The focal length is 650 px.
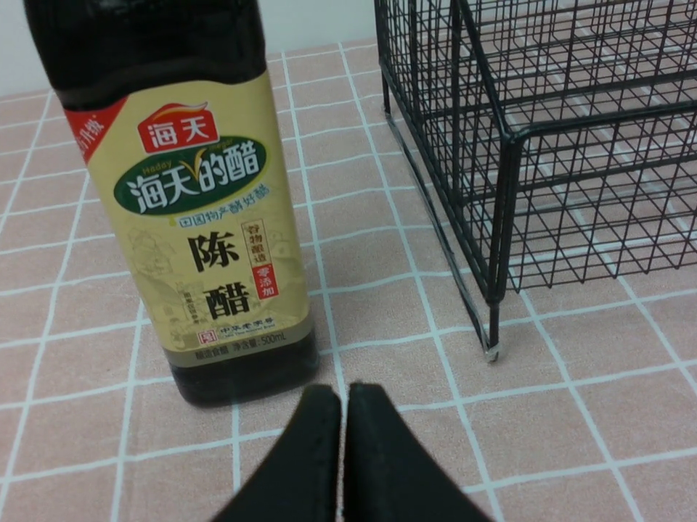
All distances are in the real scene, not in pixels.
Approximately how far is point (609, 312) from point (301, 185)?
0.648 ft

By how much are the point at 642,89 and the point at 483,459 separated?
332 mm

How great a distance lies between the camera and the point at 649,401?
0.27m

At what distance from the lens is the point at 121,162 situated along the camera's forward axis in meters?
0.19

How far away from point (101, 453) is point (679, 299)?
27.0 cm

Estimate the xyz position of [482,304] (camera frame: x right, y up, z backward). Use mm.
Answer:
(65, -21, -319)

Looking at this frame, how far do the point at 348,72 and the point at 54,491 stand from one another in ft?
1.27

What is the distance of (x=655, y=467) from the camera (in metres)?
0.25

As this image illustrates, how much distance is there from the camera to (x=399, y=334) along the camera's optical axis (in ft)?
1.01

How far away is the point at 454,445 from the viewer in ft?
0.86

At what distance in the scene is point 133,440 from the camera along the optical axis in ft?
0.90

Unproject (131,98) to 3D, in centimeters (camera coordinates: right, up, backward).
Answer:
(-6.0, 4.5, -18.1)

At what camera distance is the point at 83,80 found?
17.6 cm

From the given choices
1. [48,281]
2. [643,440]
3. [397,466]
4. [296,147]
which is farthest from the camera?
[296,147]

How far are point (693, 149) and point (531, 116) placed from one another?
0.10 m

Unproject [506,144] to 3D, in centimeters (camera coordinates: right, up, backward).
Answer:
(5.2, 3.8, -21.9)

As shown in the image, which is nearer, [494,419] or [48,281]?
[494,419]

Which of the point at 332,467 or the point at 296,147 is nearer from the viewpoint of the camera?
the point at 332,467

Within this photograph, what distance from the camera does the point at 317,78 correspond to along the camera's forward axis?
1.733 ft

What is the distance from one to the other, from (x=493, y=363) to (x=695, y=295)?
0.352ft

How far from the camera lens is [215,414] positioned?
0.28 metres

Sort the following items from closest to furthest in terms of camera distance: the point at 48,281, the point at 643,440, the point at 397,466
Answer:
the point at 397,466 < the point at 643,440 < the point at 48,281

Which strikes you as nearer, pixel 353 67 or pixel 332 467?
pixel 332 467
